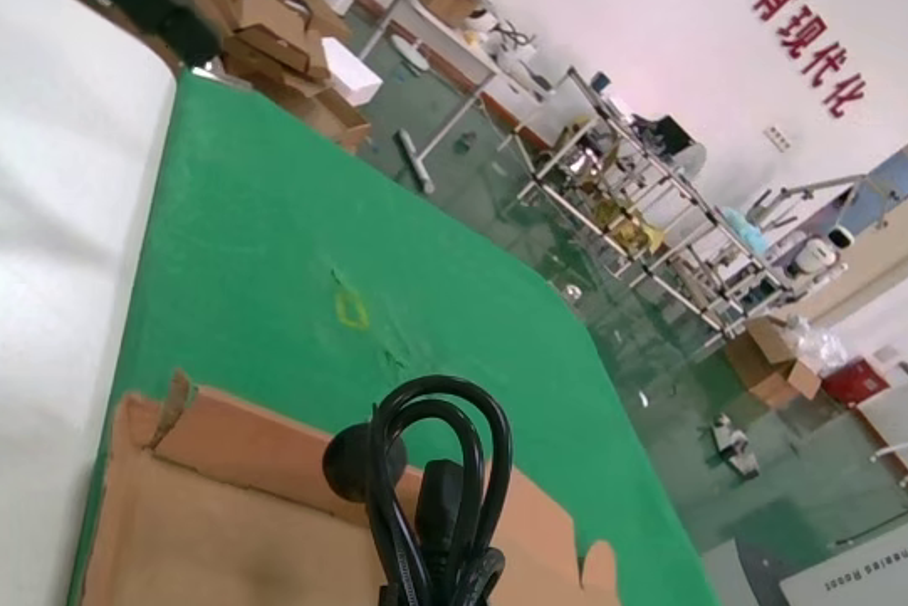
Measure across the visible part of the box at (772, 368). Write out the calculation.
Actual span ≈ 60.3 cm
Edges: (744, 332), (795, 397)
Apparent span = √((795 − 744)² + (397 − 332)²) = 83 px
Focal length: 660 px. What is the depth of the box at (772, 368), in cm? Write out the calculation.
Distance from the camera = focal length × actual span ÷ apparent span = 660 × 60.3 ÷ 83 = 479.5 cm
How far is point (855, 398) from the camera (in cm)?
585.3
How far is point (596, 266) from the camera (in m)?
4.388
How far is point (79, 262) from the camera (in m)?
0.396
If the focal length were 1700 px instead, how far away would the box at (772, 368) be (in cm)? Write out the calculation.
Distance from the camera = focal length × actual span ÷ apparent span = 1700 × 60.3 ÷ 83 = 1235.1 cm
